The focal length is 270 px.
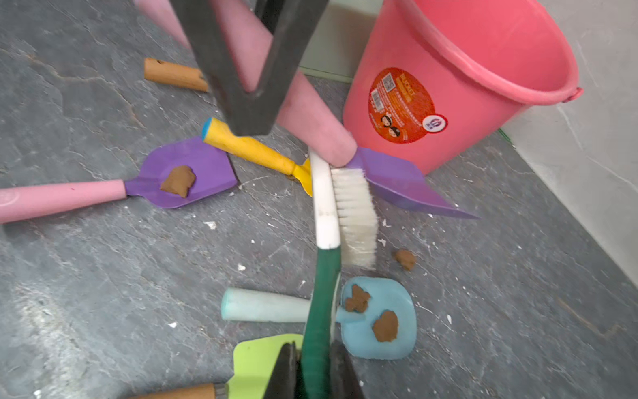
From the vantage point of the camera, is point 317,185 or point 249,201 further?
point 249,201

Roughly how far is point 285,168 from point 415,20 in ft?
0.576

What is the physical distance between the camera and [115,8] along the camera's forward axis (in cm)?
35.0

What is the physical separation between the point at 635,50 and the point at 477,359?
1.450 feet

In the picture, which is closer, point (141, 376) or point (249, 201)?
point (141, 376)

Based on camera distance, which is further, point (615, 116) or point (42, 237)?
point (615, 116)

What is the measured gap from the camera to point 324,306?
0.090 meters

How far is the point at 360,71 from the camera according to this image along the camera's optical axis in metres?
0.316

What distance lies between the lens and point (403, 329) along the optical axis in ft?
0.953

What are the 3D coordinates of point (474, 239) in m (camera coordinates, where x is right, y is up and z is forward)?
(0.217, -0.052, 0.382)

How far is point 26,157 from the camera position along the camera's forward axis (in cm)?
25.0

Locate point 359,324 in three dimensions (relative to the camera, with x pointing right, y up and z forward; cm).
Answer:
(4.1, -12.0, 28.0)

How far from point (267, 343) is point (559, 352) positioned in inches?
14.77

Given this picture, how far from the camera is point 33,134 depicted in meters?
0.260

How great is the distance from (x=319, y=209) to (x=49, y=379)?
0.798 ft

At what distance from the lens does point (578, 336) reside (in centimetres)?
37.0

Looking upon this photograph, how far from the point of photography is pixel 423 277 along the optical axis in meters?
0.331

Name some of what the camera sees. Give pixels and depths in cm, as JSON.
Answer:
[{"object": "white brush", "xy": [347, 210], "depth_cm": 11.9}, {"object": "coral-pink bucket", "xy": [469, 62], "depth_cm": 20.3}]
